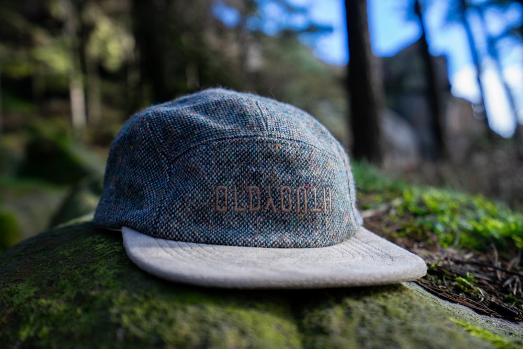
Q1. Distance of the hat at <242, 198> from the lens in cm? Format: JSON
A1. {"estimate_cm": 32.5}

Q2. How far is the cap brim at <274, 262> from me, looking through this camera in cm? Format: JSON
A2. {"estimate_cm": 28.5}

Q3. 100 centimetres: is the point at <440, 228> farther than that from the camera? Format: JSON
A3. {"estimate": false}

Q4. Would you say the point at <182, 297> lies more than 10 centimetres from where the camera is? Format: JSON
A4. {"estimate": true}

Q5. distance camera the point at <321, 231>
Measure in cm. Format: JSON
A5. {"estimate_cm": 33.8}

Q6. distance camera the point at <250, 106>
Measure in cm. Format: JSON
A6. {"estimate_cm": 35.5}

